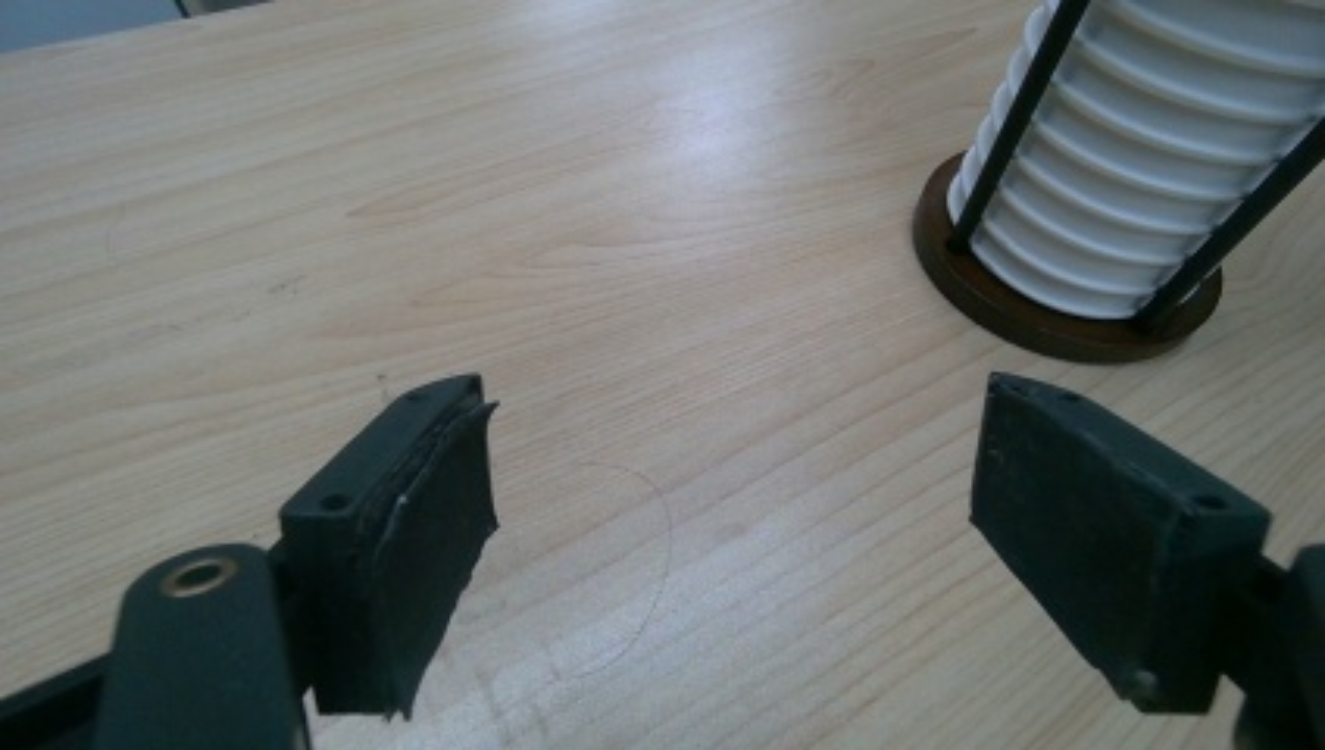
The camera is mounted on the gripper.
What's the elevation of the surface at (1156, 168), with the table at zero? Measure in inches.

about 3in

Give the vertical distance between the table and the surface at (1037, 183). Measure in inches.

about 2in

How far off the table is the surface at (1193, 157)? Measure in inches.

about 3in

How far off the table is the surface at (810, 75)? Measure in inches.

about 0in

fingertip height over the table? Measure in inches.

about 3in

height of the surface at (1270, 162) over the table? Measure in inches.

about 3in

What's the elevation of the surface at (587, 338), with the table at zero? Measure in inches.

about 0in

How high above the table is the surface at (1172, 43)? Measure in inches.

about 4in

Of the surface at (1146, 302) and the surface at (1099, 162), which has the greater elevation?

the surface at (1099, 162)

